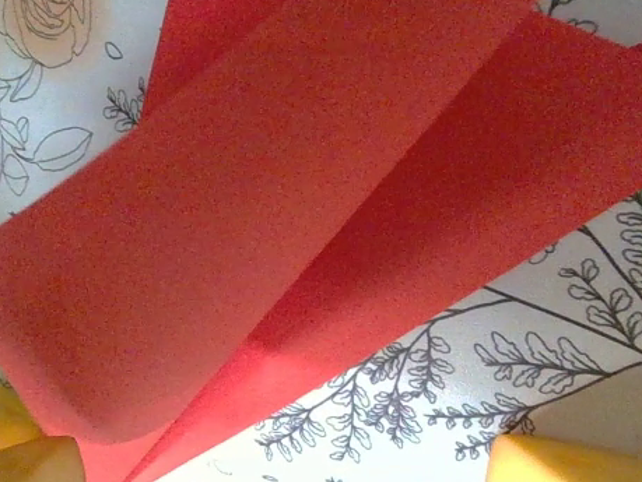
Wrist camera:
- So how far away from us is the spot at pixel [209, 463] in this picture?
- 12.5 centimetres.
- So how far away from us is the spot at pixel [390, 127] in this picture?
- 8.1 centimetres.
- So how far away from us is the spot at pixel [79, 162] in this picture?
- 11.6 centimetres.
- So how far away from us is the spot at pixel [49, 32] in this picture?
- 11.1 centimetres.
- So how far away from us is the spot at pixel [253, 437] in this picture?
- 11.7 centimetres.
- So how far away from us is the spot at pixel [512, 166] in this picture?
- 7.9 centimetres.
